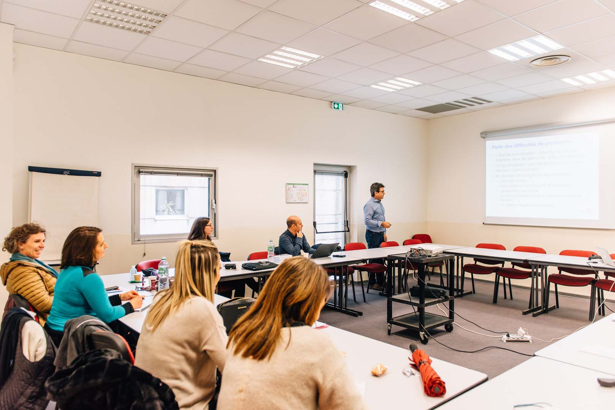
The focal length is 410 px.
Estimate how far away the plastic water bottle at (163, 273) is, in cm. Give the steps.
Edge pixels: (163, 256), (163, 289)
Real span ≈ 29.4 cm
Span in pixels = 289 − 256 = 33 px
Depth = focal length × real span ÷ span in pixels = 410 × 29.4 ÷ 33 = 365.3 cm
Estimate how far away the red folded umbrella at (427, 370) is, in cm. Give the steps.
Edge pixels: (412, 343), (439, 397)
Real span ≈ 24.4 cm
Span in pixels = √((439 − 412)² + (397 − 343)²) = 60 px
Depth = focal length × real span ÷ span in pixels = 410 × 24.4 ÷ 60 = 166.7 cm
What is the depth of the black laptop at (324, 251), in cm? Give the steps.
Edge pixels: (313, 252), (338, 248)
Real span ≈ 30.9 cm
Span in pixels = √((338 − 313)² + (252 − 248)²) = 25 px
Depth = focal length × real span ÷ span in pixels = 410 × 30.9 ÷ 25 = 506.8 cm
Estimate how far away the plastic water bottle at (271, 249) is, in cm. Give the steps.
Edge pixels: (270, 239), (270, 258)
Real span ≈ 23.9 cm
Span in pixels = 258 − 239 = 19 px
Depth = focal length × real span ÷ span in pixels = 410 × 23.9 ÷ 19 = 515.7 cm
